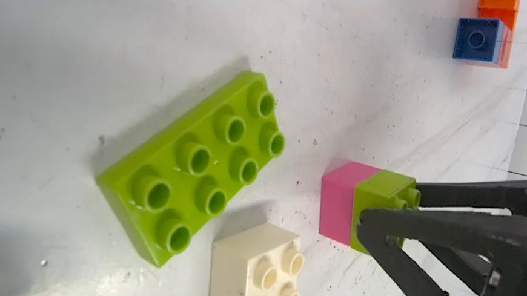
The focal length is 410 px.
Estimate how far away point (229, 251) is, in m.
0.151
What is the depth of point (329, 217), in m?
0.212
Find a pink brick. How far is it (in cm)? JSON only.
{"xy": [340, 181], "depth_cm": 20.7}
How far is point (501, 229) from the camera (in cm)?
15.3
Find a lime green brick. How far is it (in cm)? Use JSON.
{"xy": [175, 181], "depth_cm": 12.3}
